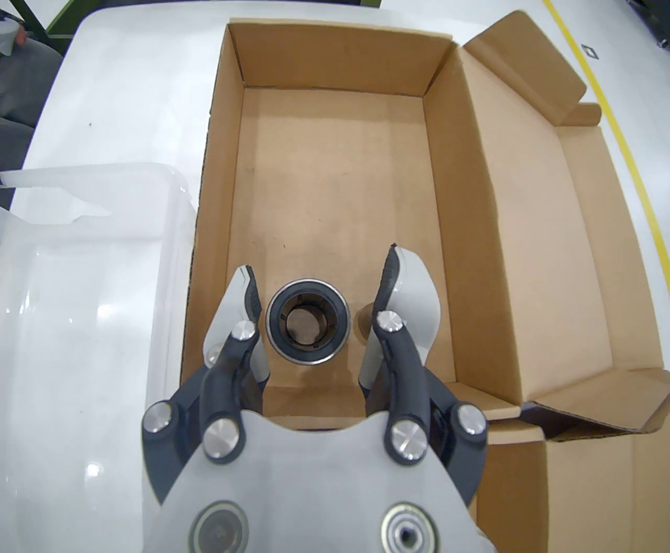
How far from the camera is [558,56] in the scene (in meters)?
0.228

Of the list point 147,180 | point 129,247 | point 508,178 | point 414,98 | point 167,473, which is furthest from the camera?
point 414,98

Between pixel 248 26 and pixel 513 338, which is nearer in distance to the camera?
pixel 513 338

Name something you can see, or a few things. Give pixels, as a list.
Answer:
- dark metal bearing ring (305, 327)

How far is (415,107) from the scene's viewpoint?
27.7cm

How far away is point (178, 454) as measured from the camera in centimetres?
6.1

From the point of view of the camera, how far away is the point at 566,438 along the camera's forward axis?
0.465 feet

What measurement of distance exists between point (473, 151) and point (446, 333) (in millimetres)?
159

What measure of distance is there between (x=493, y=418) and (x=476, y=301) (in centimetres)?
8.3

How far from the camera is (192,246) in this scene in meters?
0.160

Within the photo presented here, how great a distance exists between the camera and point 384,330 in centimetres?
8.7

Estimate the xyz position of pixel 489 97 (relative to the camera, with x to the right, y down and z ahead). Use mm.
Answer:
(153, -159, 219)

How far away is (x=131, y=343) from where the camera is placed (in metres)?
0.209

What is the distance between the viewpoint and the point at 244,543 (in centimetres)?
4.2

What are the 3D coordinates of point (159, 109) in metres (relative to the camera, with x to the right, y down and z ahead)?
(-0.180, -0.173, 0.262)

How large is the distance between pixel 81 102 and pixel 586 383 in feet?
1.873

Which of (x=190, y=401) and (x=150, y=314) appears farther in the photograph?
(x=150, y=314)

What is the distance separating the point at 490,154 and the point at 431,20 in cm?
28.7
